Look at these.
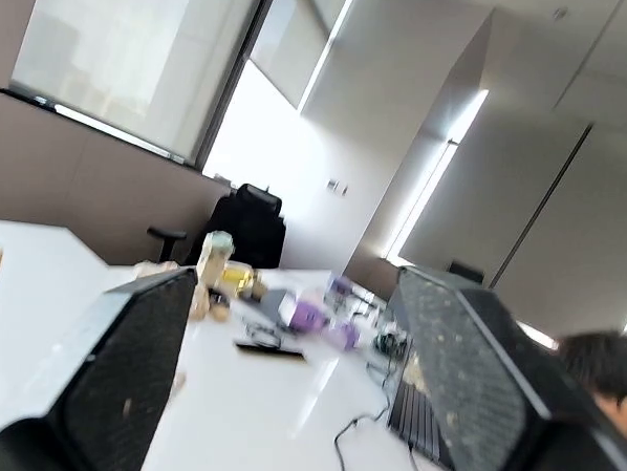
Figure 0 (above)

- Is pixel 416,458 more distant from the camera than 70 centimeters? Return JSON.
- {"estimate": false}
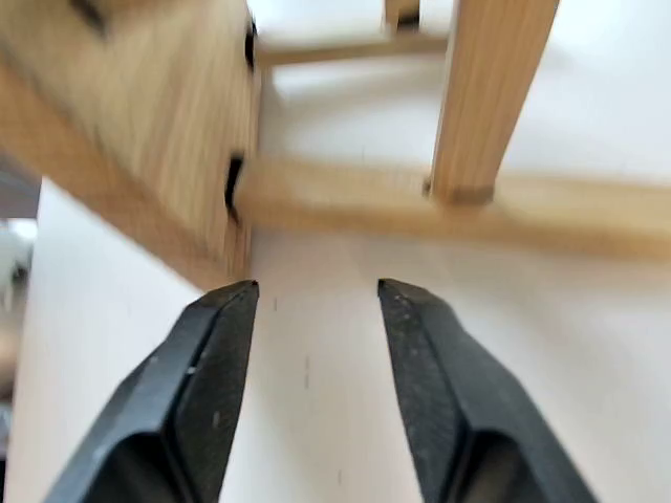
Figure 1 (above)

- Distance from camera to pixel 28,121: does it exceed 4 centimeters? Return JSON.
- {"estimate": true}
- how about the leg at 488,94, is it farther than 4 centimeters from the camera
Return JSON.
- {"estimate": true}
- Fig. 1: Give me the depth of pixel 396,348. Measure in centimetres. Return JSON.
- {"estimate_cm": 8.3}
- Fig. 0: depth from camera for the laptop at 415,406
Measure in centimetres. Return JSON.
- {"estimate_cm": 69.2}
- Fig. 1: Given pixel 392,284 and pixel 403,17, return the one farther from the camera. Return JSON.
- {"estimate": "pixel 403,17"}
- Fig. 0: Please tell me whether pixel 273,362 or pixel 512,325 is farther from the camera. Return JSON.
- {"estimate": "pixel 273,362"}
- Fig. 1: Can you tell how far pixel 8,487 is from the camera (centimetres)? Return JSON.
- {"estimate_cm": 12.5}
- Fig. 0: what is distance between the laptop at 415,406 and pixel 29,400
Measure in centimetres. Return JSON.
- {"estimate_cm": 78.4}
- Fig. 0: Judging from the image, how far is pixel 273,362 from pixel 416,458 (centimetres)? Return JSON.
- {"estimate_cm": 30.6}
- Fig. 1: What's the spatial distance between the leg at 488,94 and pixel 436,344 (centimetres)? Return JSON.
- {"estimate_cm": 7.1}
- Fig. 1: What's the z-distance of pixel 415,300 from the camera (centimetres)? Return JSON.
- {"estimate_cm": 7.5}
